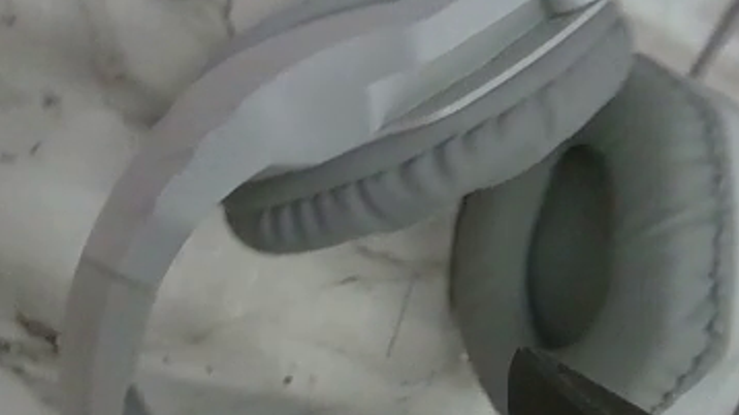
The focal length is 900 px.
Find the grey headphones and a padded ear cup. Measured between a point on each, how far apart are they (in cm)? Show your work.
Grey headphones: pixel (448, 85), depth ~ 19.3 cm
Padded ear cup: pixel (370, 193), depth ~ 19.3 cm
Difference across the image ~ 2.9 cm
Depth difference = 19.3 - 19.3 = 0.0 cm
Straight-line distance = sqrt(difference across the image**2 + depth difference**2) = sqrt(2.9**2 + 0.0**2) = 2.9 cm
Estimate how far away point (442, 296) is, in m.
0.309
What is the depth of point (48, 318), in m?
0.271
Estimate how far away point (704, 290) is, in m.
0.225
